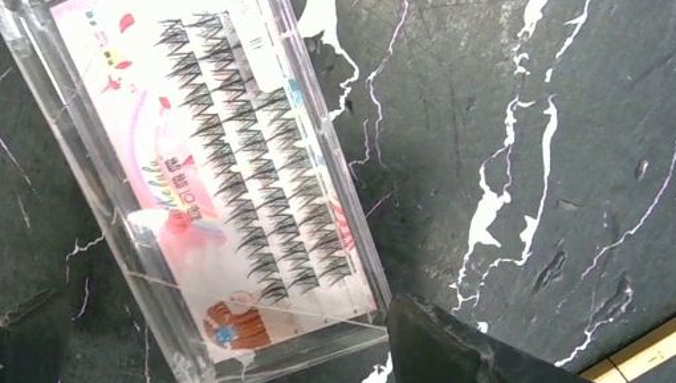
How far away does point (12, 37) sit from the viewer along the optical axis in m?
0.141

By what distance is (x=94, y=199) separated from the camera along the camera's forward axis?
15.3 centimetres

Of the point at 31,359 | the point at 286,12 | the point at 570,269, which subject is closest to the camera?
the point at 31,359

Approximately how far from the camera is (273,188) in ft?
0.512

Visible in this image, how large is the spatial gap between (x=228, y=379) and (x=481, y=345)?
0.094 metres

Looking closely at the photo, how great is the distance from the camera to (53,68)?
143mm

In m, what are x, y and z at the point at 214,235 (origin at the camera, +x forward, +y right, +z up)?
(0.158, -0.035, -0.012)

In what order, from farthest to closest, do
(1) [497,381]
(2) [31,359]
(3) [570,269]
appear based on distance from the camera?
(3) [570,269] > (2) [31,359] > (1) [497,381]

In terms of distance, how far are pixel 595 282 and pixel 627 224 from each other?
0.018 metres

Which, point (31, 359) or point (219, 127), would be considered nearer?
point (31, 359)

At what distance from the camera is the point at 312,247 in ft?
0.529

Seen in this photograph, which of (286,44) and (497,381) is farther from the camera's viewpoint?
(286,44)

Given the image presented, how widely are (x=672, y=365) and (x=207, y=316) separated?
137 millimetres

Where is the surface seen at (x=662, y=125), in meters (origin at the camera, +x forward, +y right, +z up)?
(0.159, 0.081, 0.016)

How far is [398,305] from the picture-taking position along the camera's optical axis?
14.2 cm

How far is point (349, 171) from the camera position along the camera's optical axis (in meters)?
0.156

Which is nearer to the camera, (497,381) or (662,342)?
(497,381)

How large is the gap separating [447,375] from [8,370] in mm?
84

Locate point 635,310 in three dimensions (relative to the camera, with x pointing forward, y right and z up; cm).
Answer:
(17.3, 8.3, -3.4)

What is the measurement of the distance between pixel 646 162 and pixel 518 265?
0.134 feet

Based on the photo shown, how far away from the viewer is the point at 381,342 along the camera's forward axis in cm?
17.1

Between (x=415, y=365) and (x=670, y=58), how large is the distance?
98 millimetres

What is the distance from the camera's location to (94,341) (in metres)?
0.165
